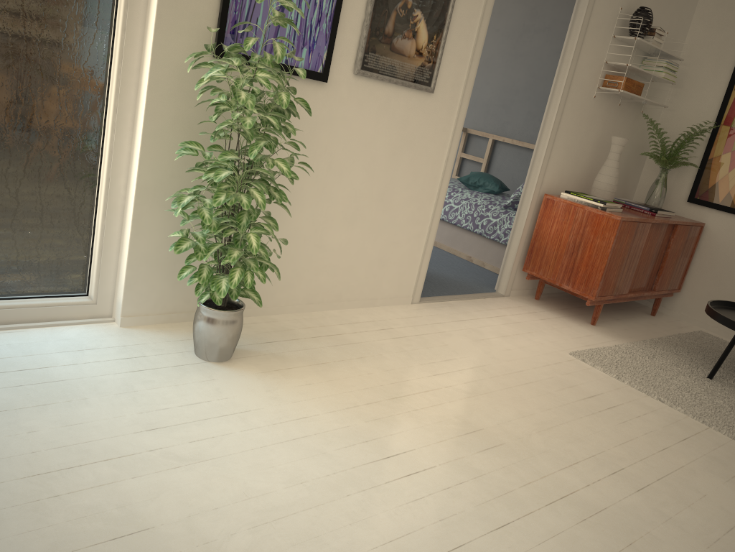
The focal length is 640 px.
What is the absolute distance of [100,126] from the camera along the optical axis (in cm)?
238

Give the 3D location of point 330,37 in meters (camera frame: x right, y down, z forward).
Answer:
(-0.16, -1.00, 2.72)

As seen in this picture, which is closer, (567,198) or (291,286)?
(291,286)

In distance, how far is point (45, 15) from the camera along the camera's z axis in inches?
84.5

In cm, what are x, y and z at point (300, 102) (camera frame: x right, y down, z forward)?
(-24, -61, 230)

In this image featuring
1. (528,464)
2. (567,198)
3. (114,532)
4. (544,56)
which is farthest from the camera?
(544,56)

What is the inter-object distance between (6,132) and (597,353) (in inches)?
118

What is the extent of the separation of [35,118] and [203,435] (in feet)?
4.13

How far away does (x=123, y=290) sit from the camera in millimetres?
2537

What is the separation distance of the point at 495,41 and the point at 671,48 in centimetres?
177

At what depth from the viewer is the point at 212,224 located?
7.13ft

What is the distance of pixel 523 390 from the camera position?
2835mm

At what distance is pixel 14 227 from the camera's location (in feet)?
7.58

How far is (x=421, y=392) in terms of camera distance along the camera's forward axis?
260 cm

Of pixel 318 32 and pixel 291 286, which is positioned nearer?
pixel 318 32

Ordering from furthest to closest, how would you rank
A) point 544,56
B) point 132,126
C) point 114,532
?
point 544,56 → point 132,126 → point 114,532

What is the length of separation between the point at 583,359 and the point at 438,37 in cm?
182

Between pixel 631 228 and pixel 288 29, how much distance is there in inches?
95.4

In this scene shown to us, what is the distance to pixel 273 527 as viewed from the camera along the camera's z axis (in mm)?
1637

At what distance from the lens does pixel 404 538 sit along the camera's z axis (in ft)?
5.60

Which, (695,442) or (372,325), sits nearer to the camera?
(695,442)

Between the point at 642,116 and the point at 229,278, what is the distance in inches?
141

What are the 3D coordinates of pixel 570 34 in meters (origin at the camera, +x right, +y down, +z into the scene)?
(1.24, -1.44, 3.87)
